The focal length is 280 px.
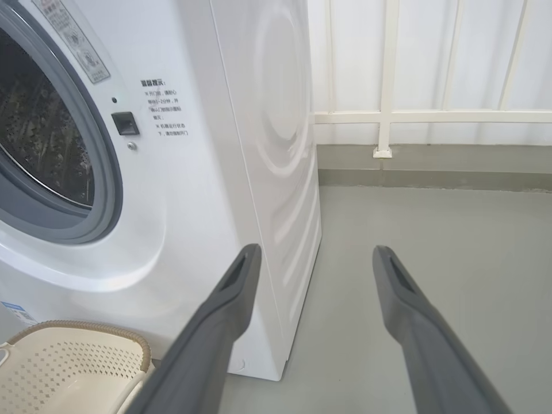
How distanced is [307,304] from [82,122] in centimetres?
47.9

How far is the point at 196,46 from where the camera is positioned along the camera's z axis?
0.213 meters

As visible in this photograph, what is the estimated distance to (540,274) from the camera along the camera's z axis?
524 mm

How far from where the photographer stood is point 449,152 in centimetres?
90.3

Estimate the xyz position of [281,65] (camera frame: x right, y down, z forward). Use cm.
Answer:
(0.7, -18.1, 36.2)

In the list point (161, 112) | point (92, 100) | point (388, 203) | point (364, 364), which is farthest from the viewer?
point (388, 203)

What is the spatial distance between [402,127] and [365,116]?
201 millimetres

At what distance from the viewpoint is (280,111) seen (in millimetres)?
376

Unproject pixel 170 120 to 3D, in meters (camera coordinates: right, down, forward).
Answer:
(-0.085, -0.070, 0.238)

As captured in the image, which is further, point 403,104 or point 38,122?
point 403,104

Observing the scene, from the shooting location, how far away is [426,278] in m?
0.575

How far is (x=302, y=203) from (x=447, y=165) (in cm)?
59.5

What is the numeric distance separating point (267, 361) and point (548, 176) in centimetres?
91.4

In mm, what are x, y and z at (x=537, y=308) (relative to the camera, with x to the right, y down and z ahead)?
(488, 192, 466)

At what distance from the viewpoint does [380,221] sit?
760 mm

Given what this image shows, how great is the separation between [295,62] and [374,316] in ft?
1.540

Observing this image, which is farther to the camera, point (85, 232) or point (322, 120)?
point (322, 120)

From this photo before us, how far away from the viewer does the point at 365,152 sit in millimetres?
983

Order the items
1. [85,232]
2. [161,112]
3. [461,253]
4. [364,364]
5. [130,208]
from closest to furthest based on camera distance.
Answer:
[161,112]
[130,208]
[85,232]
[364,364]
[461,253]

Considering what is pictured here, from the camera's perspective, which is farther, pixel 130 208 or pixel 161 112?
pixel 130 208

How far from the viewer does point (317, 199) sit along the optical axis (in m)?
0.644

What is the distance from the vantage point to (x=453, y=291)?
536mm

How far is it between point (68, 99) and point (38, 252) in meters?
0.304
